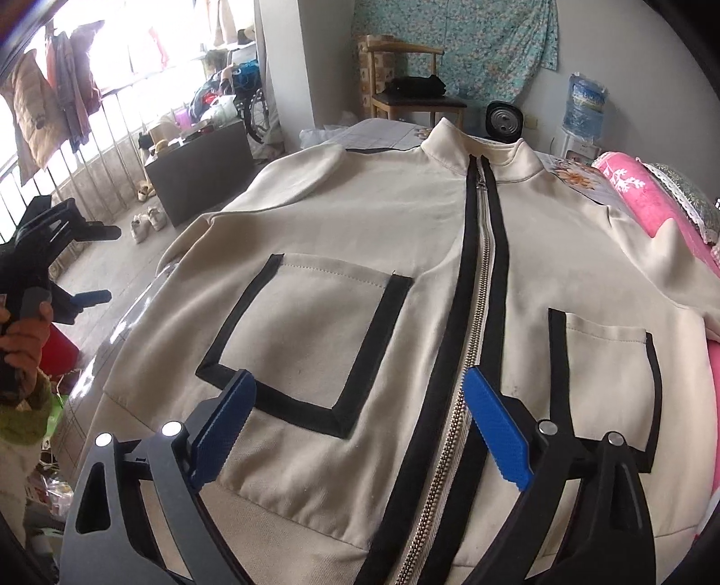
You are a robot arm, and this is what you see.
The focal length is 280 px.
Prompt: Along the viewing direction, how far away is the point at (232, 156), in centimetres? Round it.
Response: I'd estimate 119 centimetres.

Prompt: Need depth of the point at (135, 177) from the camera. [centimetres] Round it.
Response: Its depth is about 161 centimetres.

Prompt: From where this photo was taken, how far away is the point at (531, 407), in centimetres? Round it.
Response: I'd say 13 centimetres.

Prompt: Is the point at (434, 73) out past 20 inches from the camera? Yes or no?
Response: yes

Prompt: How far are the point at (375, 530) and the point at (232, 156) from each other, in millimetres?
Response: I get 1523 millimetres.

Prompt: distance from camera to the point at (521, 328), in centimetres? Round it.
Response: About 17 centimetres from the camera.

